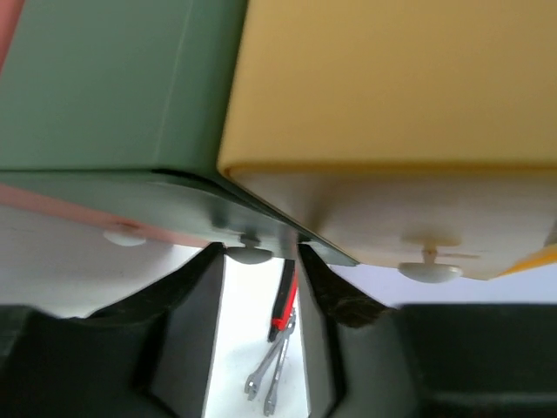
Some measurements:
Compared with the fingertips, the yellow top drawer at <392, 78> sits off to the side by 2.4 cm to the right.
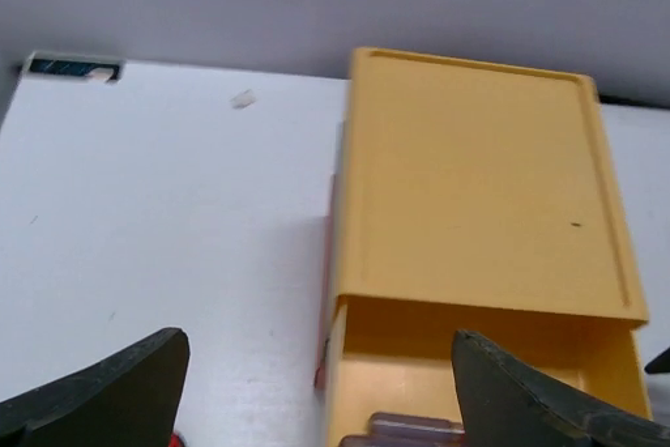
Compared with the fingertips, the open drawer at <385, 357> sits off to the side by 3.8 cm to the right.
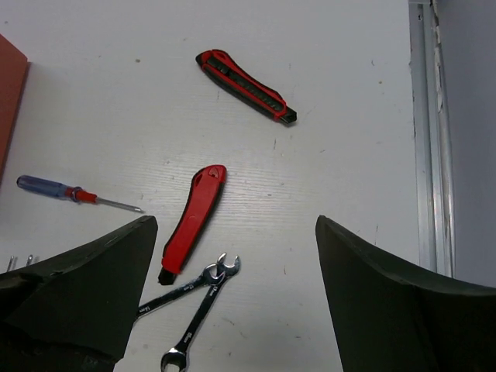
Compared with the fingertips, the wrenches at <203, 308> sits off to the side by 4.7 cm to the left.
